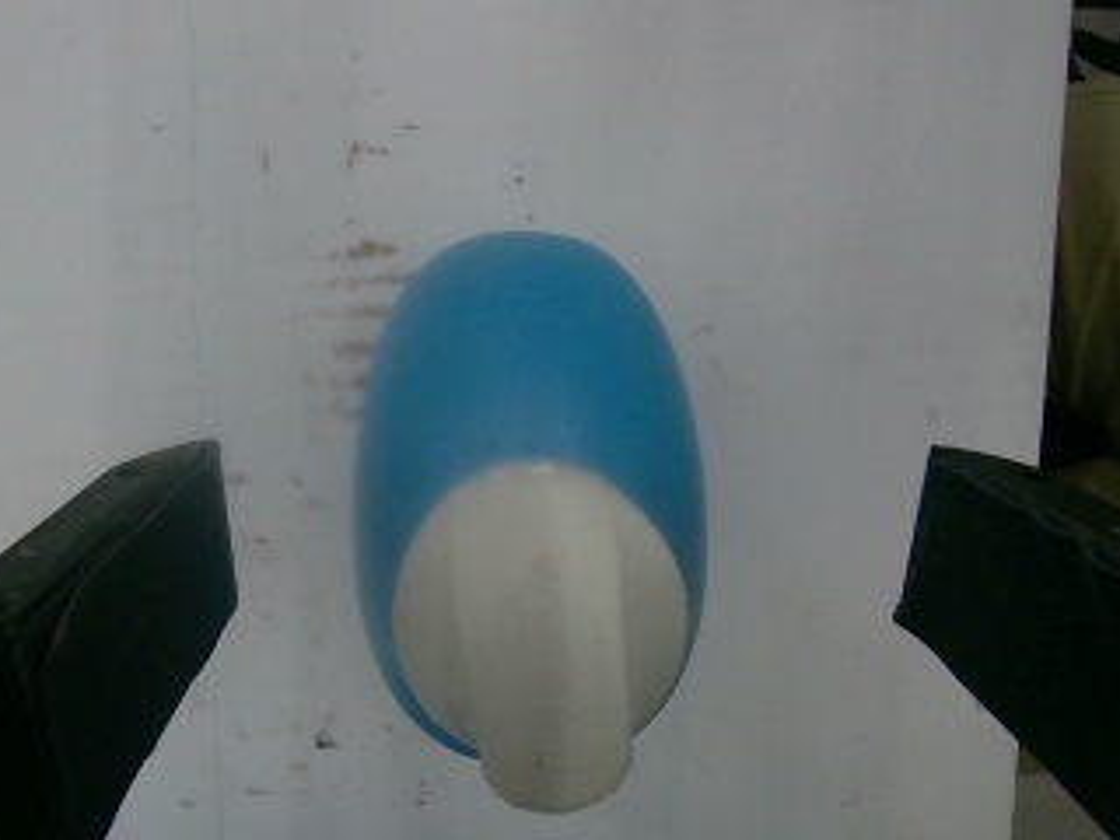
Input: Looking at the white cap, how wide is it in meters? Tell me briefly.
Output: Probably around 0.033 metres.
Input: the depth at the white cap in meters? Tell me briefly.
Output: Close to 0.077 metres.
